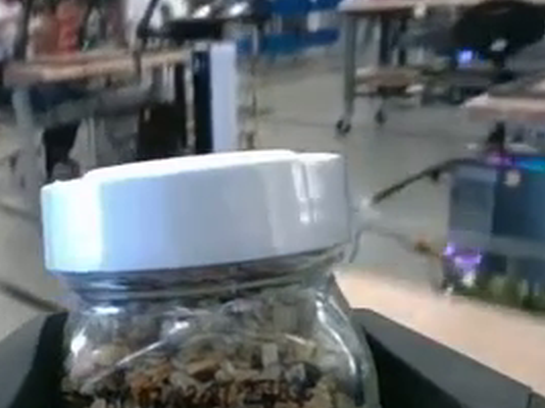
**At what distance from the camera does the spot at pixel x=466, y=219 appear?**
254.0 centimetres

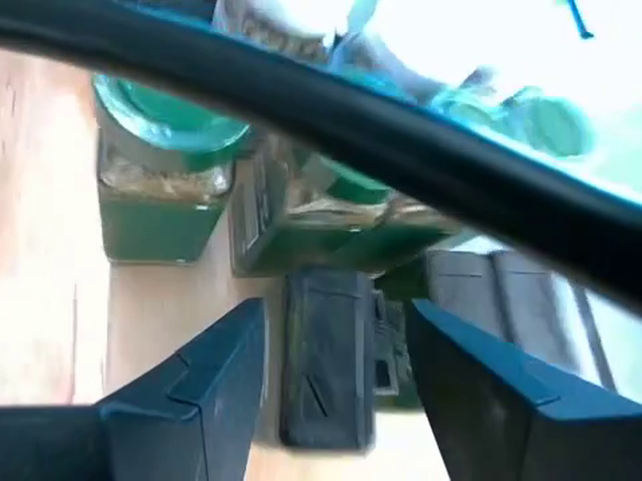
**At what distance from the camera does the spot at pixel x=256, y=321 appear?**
9.0 centimetres

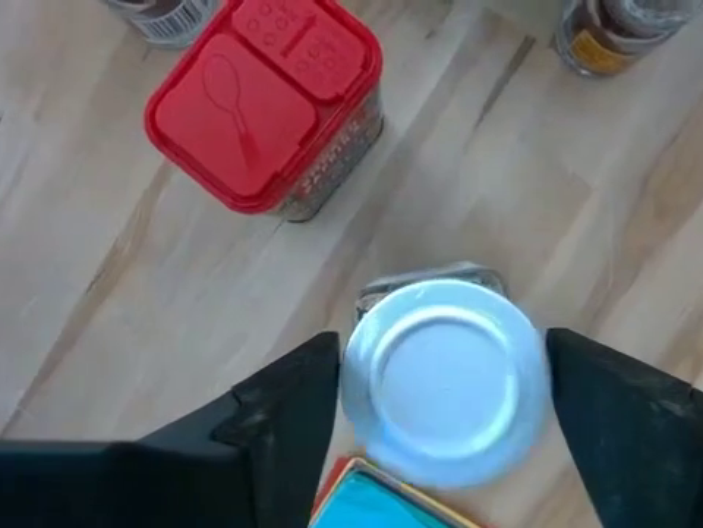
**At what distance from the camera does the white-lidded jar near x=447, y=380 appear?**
9.5 centimetres

